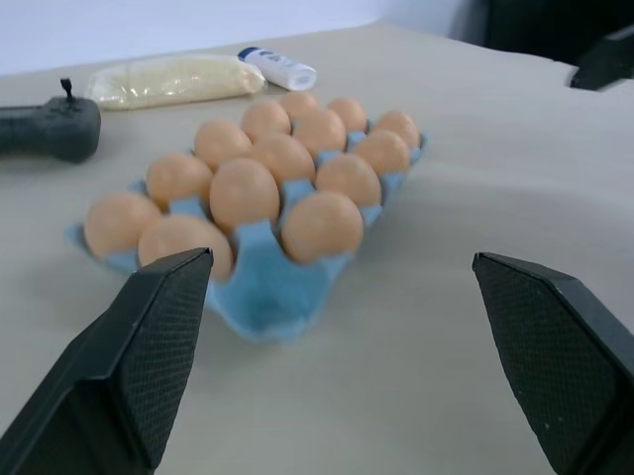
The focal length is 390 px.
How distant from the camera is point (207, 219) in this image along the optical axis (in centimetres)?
22.4

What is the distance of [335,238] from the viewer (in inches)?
7.85

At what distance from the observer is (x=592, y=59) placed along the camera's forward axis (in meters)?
0.230

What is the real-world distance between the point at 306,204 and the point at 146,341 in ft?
0.485

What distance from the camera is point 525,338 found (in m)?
0.079

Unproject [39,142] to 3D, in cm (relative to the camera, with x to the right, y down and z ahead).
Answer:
(-22.3, -7.8, 31.3)

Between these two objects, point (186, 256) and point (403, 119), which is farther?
point (403, 119)

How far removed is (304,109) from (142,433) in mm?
296

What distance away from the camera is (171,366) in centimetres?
7.5

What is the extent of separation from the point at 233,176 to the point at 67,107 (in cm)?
20.7

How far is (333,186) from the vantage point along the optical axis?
0.758ft

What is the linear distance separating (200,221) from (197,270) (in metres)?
0.109

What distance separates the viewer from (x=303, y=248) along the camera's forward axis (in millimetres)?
200

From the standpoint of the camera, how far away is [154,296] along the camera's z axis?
2.74 inches

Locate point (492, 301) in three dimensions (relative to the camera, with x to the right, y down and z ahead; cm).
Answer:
(4.3, 1.5, 9.5)

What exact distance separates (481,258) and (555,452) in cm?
4.7

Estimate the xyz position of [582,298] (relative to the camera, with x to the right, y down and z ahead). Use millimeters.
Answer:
(48, 11, 70)

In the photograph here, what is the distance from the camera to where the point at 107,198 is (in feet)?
0.676

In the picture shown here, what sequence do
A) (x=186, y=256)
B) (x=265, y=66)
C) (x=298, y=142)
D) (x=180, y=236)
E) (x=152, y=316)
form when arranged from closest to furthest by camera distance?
(x=152, y=316)
(x=186, y=256)
(x=180, y=236)
(x=298, y=142)
(x=265, y=66)

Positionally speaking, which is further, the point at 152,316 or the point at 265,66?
the point at 265,66

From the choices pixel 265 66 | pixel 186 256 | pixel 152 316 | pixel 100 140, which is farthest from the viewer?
pixel 265 66

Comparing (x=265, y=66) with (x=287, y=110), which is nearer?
(x=287, y=110)

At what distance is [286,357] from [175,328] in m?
0.110
